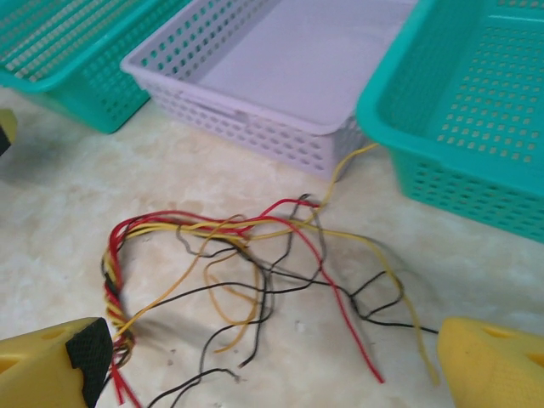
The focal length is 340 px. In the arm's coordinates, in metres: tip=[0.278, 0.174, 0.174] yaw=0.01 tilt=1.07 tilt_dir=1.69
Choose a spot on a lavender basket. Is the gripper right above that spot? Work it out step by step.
Lavender basket: pixel (256, 127)
Spot straight below the gripper: (321, 393)
Gap right in the picture: about -0.033 m
Gap up in the picture: about 0.193 m
Picture right, in the arm's axes = (cos(yaw), sin(yaw)) = (cos(0.01), sin(0.01)) = (1.000, 0.010)
Picture up, in the arm's axes = (-sin(yaw), cos(yaw)) = (-0.010, 1.000)
Move = gap right * picture right + gap up * picture up = -0.033 * (1.000, 0.010) + 0.193 * (-0.010, 1.000) = (-0.035, 0.193) m
Target = tip + move = (0.278, 0.174) + (-0.035, 0.193) = (0.243, 0.367) m
Length of the move = sqrt((-0.035)^2 + 0.193^2) = 0.196 m
Lined up (within 0.02 m)? 0.196 >= 0.02, so no
